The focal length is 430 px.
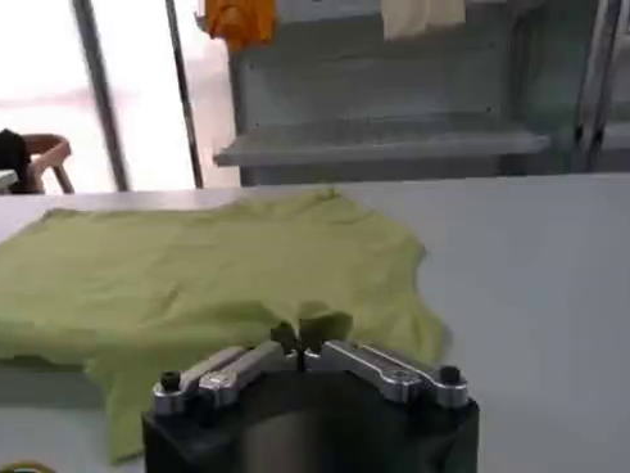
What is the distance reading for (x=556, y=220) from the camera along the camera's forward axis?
0.485m

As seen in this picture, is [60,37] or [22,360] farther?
[60,37]

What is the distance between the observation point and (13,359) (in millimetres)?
305

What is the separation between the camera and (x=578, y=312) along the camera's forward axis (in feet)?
1.064

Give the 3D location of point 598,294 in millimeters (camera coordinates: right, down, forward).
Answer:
(221, 46, 344)

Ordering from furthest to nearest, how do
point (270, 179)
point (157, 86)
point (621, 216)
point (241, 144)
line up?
point (157, 86), point (270, 179), point (241, 144), point (621, 216)

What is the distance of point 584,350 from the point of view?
0.286 meters

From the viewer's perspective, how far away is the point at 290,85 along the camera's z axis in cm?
149.0

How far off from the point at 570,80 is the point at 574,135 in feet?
1.384

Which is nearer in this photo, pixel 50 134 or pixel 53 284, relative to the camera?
pixel 53 284

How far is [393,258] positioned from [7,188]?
0.964m

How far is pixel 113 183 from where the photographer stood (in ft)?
6.491

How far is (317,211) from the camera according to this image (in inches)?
21.98

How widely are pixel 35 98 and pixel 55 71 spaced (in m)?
0.181

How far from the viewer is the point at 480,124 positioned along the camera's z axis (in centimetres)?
130.8

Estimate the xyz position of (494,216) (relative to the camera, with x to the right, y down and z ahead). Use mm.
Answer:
(206, -23, 504)

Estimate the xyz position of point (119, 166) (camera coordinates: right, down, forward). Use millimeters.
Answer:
(-917, -328, 1941)

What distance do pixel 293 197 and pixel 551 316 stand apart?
1.211 ft

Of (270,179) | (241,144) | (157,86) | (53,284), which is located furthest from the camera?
(157,86)

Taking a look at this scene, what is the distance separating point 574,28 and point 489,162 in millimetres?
436

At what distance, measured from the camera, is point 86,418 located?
24.8cm

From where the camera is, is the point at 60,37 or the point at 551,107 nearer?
the point at 551,107

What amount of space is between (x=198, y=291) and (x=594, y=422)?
0.982 ft
